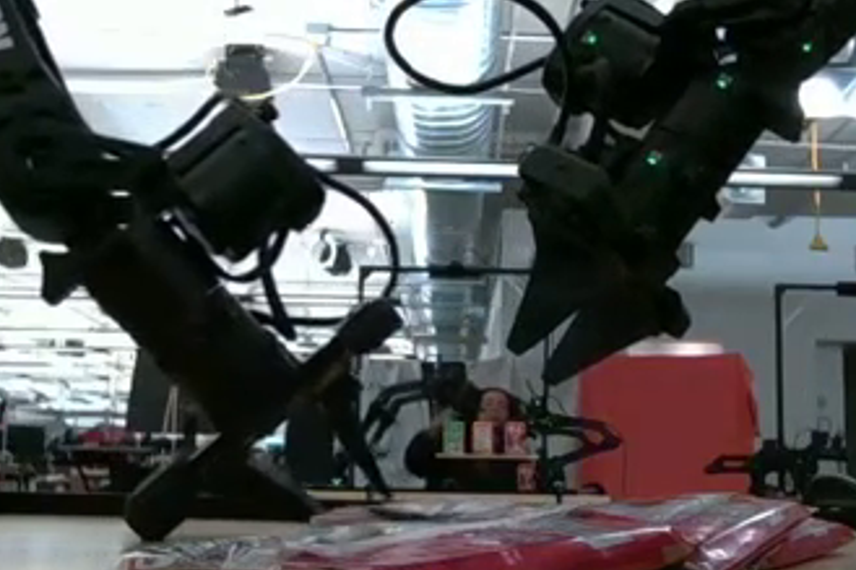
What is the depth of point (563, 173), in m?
0.433
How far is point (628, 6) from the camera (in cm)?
52.7
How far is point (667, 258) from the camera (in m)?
0.502
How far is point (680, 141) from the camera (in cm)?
48.4
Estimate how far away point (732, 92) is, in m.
0.483
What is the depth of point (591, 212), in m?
0.423
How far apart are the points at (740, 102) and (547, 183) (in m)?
0.137
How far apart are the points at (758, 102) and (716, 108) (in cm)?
2.6
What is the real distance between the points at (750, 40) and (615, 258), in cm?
14.2
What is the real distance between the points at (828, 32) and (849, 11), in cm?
1.4
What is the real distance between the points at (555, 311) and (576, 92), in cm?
15.7
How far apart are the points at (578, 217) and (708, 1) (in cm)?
14.7
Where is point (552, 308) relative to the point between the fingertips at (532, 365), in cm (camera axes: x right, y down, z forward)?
0.9, -3.0, -4.2
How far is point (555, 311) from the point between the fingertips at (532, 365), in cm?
5.2
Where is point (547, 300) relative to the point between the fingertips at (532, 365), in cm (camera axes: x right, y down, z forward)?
0.6, -3.5, -4.0
